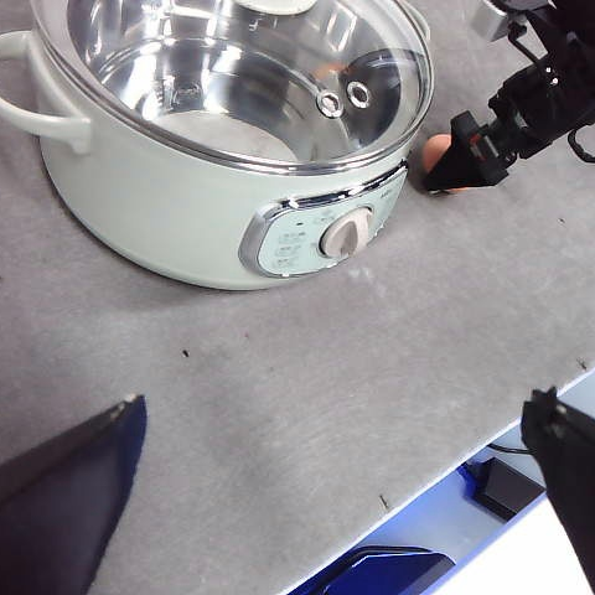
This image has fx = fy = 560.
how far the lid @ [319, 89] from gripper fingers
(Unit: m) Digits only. 0.360
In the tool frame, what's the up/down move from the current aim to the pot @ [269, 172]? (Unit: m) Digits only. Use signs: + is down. -0.031
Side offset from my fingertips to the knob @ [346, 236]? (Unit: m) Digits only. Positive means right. +0.005
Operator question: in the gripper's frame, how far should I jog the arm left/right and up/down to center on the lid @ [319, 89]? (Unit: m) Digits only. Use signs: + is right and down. (-0.014, -0.070)
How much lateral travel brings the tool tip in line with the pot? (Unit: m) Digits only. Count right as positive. -0.035
